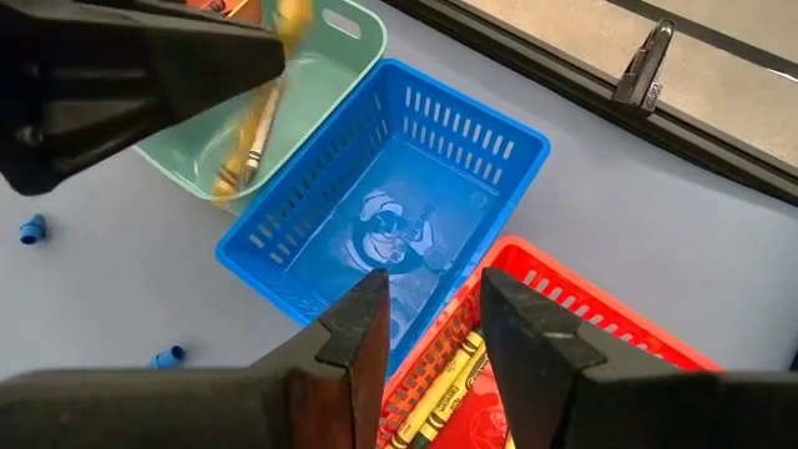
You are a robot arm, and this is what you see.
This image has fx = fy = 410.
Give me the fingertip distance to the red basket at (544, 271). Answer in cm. Approx. 10.0 cm.
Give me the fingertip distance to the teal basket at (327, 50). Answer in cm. Approx. 25.2 cm.
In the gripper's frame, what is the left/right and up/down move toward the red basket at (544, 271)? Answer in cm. Right: 5.8 cm, down: 3.2 cm.
